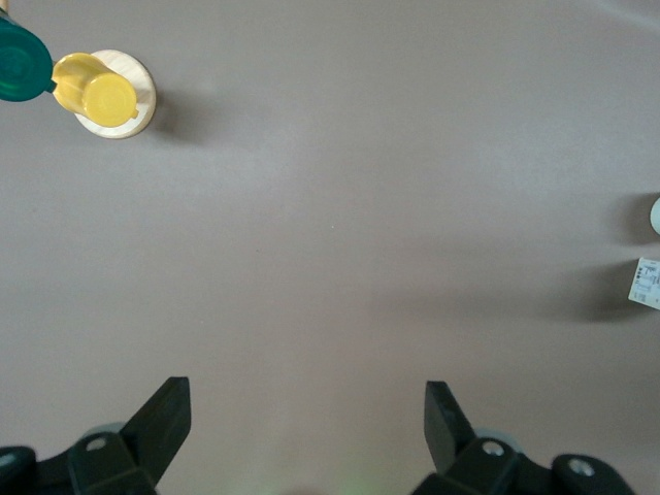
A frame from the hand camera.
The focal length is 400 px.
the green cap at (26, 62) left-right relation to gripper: Left.
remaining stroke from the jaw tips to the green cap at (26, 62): 8.7 inches.
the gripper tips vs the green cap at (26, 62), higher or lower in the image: Lower.
